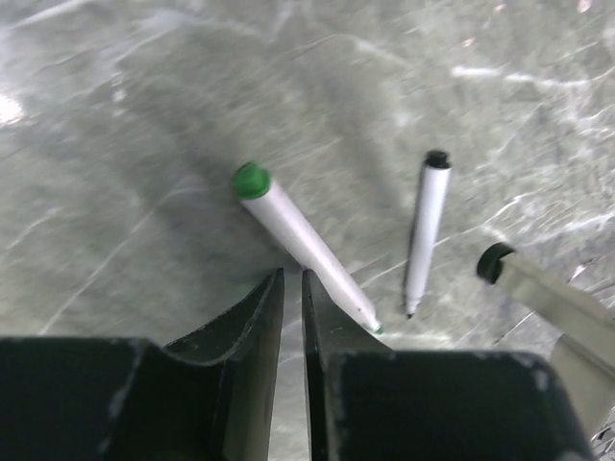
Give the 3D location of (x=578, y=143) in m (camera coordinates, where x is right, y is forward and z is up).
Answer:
(0.140, 0.191, 0.046)

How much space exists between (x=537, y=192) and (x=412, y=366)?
0.20 m

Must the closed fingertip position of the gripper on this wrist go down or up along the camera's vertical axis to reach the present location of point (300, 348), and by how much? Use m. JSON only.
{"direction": "down", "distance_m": 0.037}

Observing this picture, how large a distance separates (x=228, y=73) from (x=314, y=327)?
76mm

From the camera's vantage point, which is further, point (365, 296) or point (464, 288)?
point (464, 288)

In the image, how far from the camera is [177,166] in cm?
11.6

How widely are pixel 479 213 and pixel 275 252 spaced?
0.11 metres

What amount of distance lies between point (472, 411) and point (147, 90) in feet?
0.35

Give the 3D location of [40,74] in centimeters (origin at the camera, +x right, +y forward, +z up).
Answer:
(-6.6, 9.3, 3.9)

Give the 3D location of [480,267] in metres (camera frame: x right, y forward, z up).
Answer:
(0.096, 0.205, -0.019)

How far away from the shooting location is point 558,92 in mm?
168

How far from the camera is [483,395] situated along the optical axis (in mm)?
31

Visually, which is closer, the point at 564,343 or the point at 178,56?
the point at 178,56

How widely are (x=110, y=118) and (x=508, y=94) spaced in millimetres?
151

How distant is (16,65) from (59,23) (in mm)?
15

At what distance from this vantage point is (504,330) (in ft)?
0.83

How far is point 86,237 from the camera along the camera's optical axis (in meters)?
0.12

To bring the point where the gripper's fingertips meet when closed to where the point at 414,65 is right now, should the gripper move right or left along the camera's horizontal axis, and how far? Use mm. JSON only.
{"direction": "right", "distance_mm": 44}

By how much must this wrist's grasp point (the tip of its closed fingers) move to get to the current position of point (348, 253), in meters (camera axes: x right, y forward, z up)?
(0.024, 0.013, 0.009)

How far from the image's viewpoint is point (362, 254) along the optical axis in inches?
6.51

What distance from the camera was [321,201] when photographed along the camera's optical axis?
14.4 centimetres

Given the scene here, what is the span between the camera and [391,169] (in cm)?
15.0

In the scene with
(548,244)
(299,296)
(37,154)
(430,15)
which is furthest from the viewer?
(548,244)

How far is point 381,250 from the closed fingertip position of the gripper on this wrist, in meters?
0.05

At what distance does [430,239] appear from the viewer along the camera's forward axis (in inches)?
6.61

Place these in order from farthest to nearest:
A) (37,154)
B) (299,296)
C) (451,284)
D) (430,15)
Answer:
(451,284) > (299,296) > (430,15) > (37,154)
